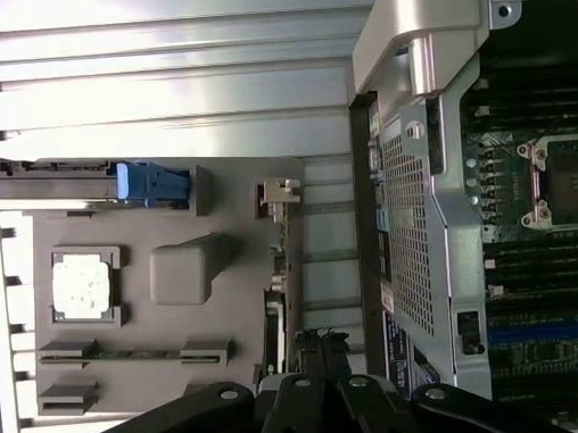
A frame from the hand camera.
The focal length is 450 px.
<question>Estimate the real-world distance between the surface at <97, 60> and the bracket located at <278, 192>. (Unit: centimetres) No need to be exact.</question>
<answer>23cm</answer>
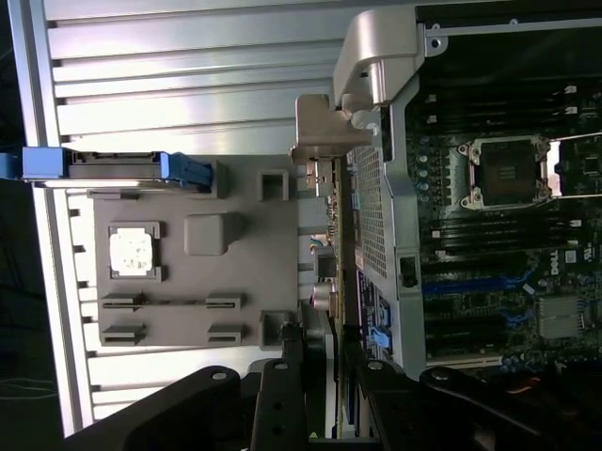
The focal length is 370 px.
<question>Estimate the real-world distance between the surface at <411, 134> and the surface at <37, 51>. (Unit: centimetres) No need to be exact.</question>
<answer>41cm</answer>
